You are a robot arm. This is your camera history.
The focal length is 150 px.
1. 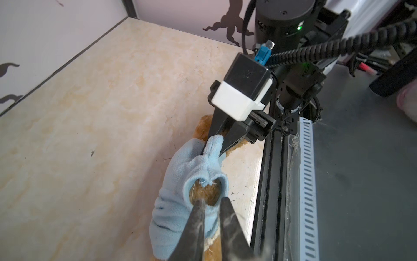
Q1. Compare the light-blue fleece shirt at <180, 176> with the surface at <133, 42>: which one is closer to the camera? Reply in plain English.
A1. Comparing the light-blue fleece shirt at <180, 176> with the surface at <133, 42>, the nearer to the camera is the light-blue fleece shirt at <180, 176>.

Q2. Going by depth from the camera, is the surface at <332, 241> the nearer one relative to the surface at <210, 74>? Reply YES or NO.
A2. YES

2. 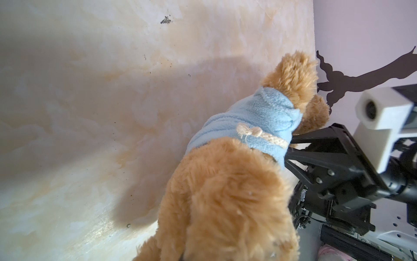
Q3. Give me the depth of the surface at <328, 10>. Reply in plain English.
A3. In this image, the depth of the surface at <328, 10> is roughly 0.52m.

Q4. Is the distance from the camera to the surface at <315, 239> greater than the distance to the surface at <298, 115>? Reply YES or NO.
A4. YES

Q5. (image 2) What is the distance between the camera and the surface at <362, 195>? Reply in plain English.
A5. In camera coordinates, the surface at <362, 195> has a depth of 0.17m.

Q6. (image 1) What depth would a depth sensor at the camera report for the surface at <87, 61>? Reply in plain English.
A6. The range from the camera to the surface at <87, 61> is 0.52m.

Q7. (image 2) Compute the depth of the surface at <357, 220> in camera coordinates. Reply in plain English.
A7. The camera sees the surface at <357, 220> at a depth of 0.34m.

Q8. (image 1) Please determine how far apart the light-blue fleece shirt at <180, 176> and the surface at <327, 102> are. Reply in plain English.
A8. The light-blue fleece shirt at <180, 176> and the surface at <327, 102> sit about 0.54m from each other.

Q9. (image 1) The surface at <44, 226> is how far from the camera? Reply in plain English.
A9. The surface at <44, 226> has a depth from the camera of 0.29m.

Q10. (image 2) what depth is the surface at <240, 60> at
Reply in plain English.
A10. The camera is separated from the surface at <240, 60> by 0.25m.

